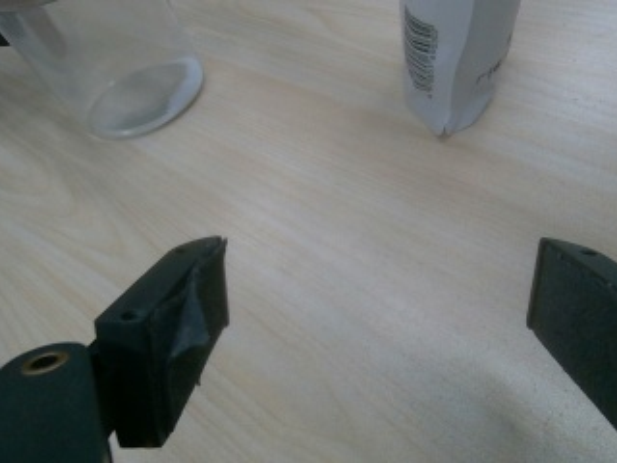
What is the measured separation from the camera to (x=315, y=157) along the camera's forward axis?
204 mm

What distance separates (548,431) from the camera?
116mm

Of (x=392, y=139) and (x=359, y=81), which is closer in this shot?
(x=392, y=139)

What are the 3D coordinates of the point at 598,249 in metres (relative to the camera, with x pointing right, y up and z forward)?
(0.105, -0.007, 0.144)

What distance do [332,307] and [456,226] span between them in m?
0.059

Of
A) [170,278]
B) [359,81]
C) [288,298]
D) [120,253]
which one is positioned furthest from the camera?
[359,81]

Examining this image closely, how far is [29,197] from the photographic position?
237mm

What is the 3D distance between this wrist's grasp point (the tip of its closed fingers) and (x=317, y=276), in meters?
0.056

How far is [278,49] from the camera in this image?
0.883ft

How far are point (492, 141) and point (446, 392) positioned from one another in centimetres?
11.4

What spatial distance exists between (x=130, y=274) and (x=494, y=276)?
15.0 centimetres

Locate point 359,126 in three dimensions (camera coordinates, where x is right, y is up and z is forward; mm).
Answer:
(26, 53, 209)

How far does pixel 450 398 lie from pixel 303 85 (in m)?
0.182

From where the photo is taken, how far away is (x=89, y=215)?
21.7 centimetres

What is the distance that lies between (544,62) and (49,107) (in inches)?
12.01

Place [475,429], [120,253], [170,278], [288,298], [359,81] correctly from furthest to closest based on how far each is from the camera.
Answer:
[359,81] > [120,253] > [288,298] > [475,429] > [170,278]

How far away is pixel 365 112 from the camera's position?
214 millimetres

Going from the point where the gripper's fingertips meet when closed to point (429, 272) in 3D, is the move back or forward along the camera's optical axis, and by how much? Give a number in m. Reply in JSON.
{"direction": "forward", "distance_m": 0.043}

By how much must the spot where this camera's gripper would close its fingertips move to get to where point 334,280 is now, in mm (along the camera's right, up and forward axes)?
(-7, -12, 51)

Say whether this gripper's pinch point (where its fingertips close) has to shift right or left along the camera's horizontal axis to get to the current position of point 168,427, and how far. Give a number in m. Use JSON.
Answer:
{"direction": "left", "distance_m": 0.040}

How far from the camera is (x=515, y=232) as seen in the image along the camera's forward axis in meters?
0.156

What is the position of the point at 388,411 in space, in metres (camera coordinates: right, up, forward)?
(0.025, -0.057, 0.130)

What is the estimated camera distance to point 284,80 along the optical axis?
248 millimetres

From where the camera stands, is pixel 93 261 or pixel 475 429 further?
pixel 93 261

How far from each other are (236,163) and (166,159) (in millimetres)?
42

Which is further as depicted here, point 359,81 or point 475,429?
point 359,81

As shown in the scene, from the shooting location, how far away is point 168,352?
70mm
